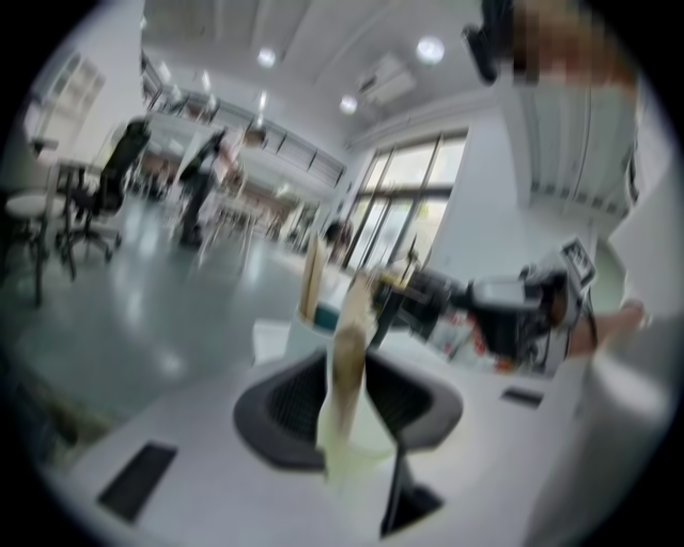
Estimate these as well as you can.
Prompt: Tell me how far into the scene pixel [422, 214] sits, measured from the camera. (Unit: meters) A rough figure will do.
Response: It's roughly 3.1 m from the lens.

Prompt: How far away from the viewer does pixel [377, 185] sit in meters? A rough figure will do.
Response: It's 4.4 m away.

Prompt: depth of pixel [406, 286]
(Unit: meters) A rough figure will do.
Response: 1.9 m.

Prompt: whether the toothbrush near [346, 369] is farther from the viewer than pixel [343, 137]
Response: no

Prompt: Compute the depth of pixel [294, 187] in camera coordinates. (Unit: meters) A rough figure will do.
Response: Depth: 6.2 m.

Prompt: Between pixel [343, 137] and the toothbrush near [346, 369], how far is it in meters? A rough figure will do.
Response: ~7.3 m

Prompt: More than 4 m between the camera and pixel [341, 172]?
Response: yes

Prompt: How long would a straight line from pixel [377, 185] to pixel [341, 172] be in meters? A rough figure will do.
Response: Estimated: 2.1 m.

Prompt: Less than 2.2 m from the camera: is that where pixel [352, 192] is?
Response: no

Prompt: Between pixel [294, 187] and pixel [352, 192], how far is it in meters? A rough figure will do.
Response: 2.8 m

